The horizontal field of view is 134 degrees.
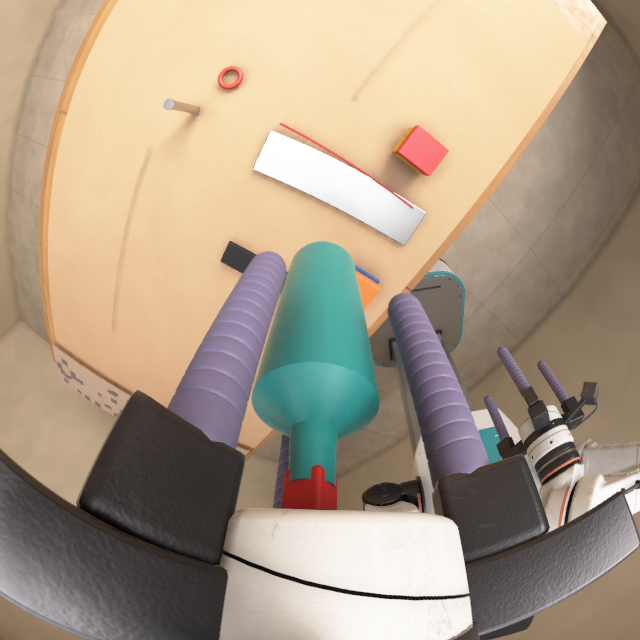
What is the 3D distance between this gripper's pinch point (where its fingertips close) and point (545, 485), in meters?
0.348

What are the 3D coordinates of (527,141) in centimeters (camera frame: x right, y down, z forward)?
(41.8, -36.0, 35.4)

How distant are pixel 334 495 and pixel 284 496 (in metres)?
0.016

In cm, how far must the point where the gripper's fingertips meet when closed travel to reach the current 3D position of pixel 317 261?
4.2

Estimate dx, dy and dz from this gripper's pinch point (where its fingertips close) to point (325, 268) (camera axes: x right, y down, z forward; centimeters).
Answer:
(0.0, -2.7, 1.6)

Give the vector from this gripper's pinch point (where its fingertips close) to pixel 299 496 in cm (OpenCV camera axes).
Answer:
(-1.0, 5.6, -7.1)

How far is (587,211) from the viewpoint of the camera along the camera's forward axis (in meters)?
1.002

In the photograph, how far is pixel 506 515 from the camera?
4.0 cm

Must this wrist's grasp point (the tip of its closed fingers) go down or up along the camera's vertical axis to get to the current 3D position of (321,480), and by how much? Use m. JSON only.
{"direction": "down", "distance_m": 0.052}

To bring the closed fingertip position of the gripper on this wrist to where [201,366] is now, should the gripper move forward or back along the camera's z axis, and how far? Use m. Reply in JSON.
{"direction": "back", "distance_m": 0.084}

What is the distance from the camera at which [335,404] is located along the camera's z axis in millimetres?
93

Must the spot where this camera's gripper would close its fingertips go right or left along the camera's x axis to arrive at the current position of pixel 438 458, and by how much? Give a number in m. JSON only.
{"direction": "right", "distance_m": 0.028}

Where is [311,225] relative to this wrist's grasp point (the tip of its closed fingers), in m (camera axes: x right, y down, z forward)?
(-0.019, -0.174, 0.352)

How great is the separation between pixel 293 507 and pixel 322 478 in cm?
1.3

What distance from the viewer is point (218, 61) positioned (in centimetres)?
30.6

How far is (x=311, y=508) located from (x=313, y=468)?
0.014m

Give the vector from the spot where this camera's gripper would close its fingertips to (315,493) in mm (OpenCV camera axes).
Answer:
(-5, 54, -72)

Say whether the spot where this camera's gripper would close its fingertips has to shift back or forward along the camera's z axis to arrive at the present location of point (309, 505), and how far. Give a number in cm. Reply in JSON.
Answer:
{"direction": "back", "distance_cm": 7.5}

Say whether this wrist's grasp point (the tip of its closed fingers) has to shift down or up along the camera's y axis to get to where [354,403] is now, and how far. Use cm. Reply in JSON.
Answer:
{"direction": "down", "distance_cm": 3.3}

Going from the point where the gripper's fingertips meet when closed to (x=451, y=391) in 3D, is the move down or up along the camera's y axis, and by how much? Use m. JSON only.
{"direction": "down", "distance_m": 0.025}
